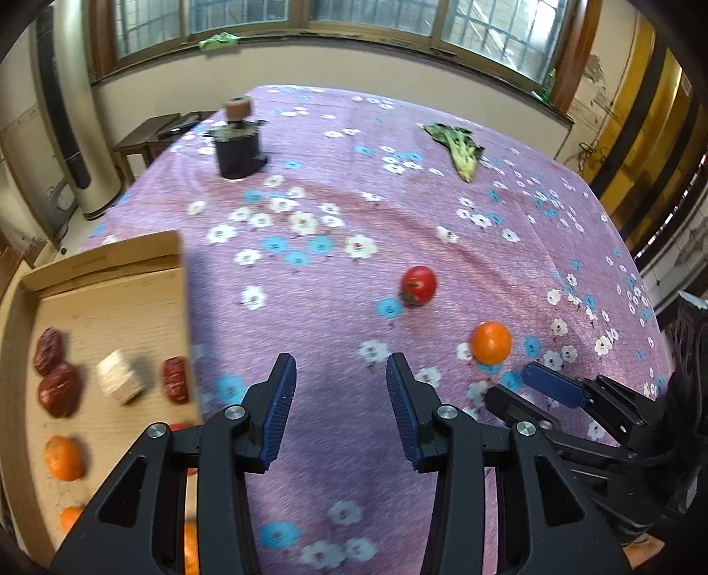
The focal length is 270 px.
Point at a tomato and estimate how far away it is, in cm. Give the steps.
Position in the image: (418, 285)
Edges: (418, 266), (418, 306)
Size in pixels = 306 - 266 = 40 px
Real size ~ 3.1 cm
Depth = focal length * real size / size in pixels = 270 * 3.1 / 40 = 20.9 cm
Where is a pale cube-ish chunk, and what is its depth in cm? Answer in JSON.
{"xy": [121, 376], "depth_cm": 12.1}
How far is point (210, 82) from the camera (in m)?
0.95
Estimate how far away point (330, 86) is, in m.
0.99
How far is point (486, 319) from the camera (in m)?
0.21
